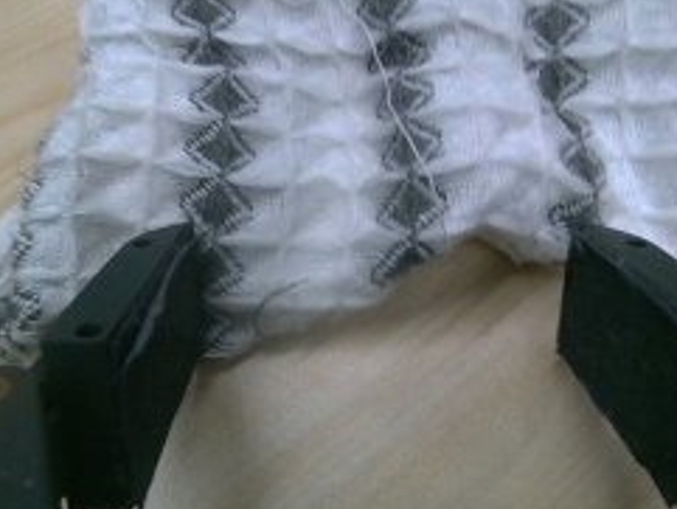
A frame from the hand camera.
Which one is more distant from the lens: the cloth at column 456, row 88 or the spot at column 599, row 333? cloth at column 456, row 88
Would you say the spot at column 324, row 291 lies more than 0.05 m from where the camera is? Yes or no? yes
